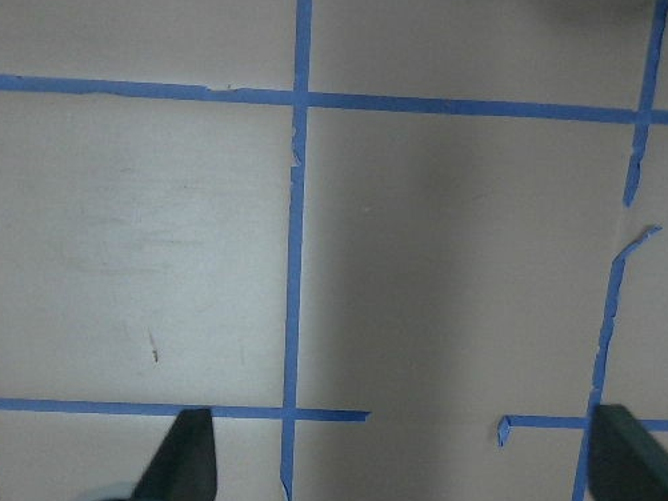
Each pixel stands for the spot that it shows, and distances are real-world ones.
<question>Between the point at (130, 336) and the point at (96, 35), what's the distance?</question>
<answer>Approximately 8.3 inches</answer>
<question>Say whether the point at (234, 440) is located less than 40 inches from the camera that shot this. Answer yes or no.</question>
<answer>Yes</answer>
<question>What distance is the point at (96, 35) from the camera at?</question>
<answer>Approximately 16.5 inches</answer>
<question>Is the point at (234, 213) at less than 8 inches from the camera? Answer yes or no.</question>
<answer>No</answer>
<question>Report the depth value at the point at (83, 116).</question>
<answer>Approximately 16.9 inches</answer>
